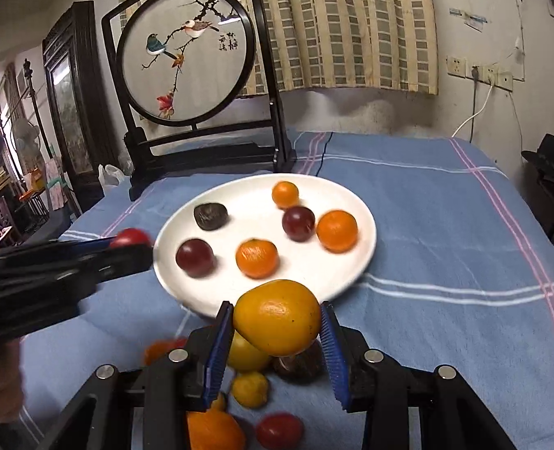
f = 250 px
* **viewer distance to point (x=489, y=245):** 9.2 inches
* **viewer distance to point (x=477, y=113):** 29.0 inches
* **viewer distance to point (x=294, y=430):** 4.8 inches
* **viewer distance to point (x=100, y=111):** 47.1 inches
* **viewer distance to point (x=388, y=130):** 38.2 inches
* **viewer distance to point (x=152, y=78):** 15.8 inches
